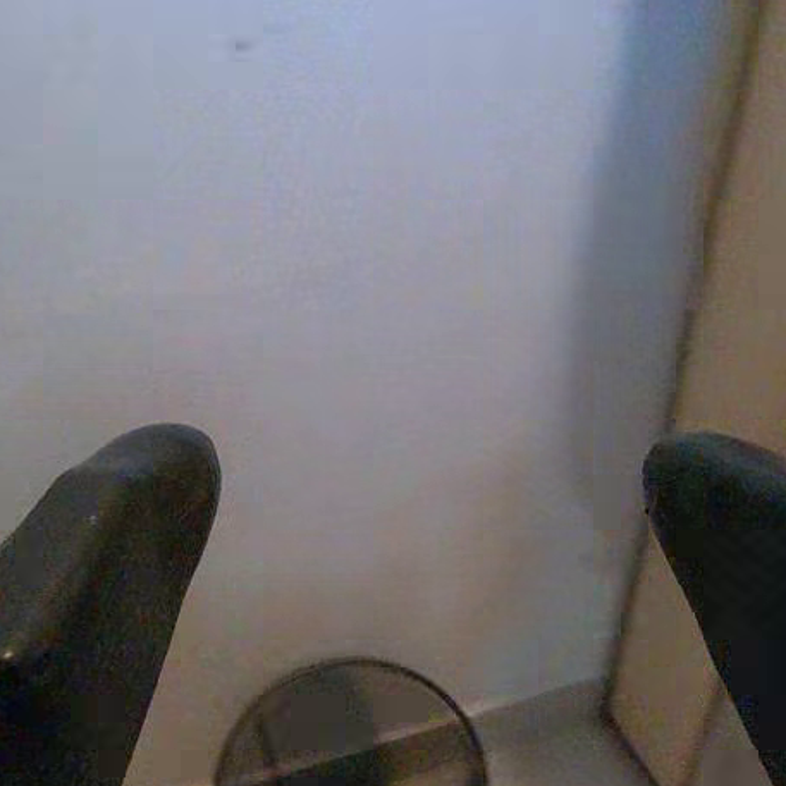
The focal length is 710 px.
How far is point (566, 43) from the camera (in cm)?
49.8
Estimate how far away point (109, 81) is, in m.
0.424
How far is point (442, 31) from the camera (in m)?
0.467
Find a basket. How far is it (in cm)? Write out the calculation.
Pixel: (348, 735)
Opposite edges: (231, 730), (473, 730)
Apparent size = 473 - 231 = 242 px
True size ≈ 26.8 cm
Depth = focal length × true size / apparent size = 710 × 26.8 / 242 = 78.6 cm
